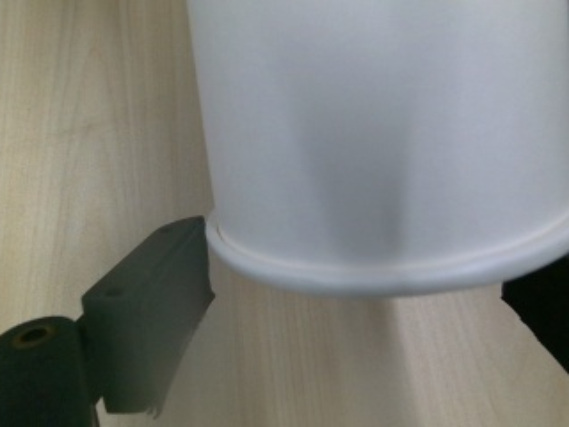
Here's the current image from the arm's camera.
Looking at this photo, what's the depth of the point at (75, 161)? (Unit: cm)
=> About 17.6cm.
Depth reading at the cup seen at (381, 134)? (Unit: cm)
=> About 5.7cm.
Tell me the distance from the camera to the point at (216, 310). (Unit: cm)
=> About 15.9cm.
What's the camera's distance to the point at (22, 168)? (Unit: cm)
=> About 17.6cm.
